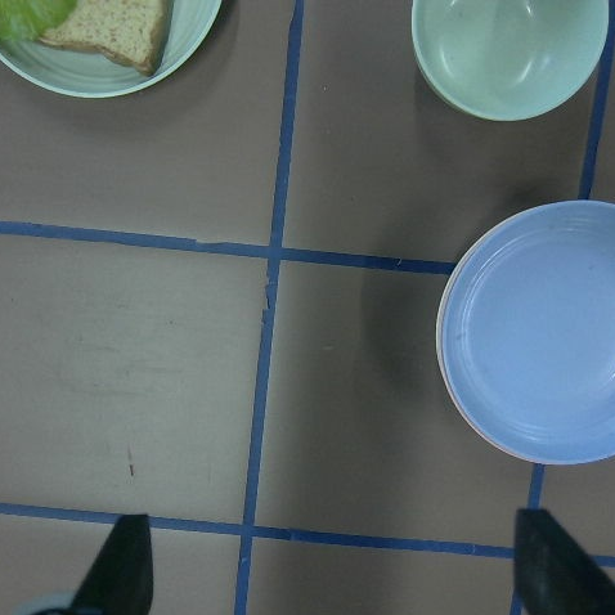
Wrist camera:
Query: Side of the blue plate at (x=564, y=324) with respect to the end effector: left or right? Tell me briefly.
Result: The blue plate? right.
Query: wrist cam: the blue plate above or below the jaws' center line, how far
I need it in centimeters. Answer in a sentence.
Result: You need 0.9 cm up.
Query: How far forward, along the gripper's axis, is the blue plate from the tips of the jaws in centimeters? Answer in a sentence.
Result: That'd be 33.4 cm.
